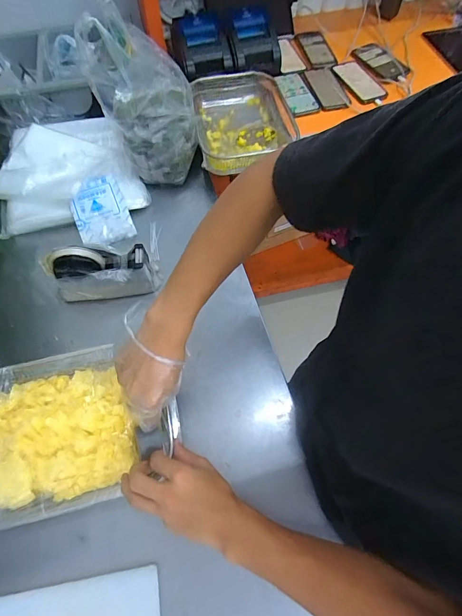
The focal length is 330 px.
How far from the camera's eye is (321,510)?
464 mm

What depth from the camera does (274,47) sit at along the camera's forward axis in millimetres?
884

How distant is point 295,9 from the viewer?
100.4cm

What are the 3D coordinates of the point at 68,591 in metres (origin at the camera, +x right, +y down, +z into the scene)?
(-0.205, 0.358, 0.421)

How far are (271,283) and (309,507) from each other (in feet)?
3.35

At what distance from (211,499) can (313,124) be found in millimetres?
830

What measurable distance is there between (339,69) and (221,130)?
15.57 inches

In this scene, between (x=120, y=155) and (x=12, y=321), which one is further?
(x=120, y=155)

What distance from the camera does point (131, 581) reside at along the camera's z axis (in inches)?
16.84

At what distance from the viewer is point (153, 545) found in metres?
0.45

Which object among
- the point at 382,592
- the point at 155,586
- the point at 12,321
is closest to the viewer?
the point at 382,592

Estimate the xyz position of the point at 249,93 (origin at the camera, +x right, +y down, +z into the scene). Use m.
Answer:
(0.047, -0.539, 0.840)

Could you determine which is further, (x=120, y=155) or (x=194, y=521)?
(x=120, y=155)

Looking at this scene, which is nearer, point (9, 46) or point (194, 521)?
point (194, 521)

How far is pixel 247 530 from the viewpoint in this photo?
0.36 metres

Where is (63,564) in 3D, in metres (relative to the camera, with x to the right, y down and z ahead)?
(-0.219, 0.335, 0.435)

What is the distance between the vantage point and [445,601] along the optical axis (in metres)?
0.26

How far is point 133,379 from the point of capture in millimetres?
394

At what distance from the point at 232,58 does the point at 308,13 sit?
363 mm

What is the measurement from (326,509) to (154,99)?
76.3 cm

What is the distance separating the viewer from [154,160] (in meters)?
0.69

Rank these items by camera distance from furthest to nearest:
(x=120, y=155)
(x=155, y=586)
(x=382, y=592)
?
(x=120, y=155) > (x=155, y=586) > (x=382, y=592)

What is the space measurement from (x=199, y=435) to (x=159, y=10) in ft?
4.10
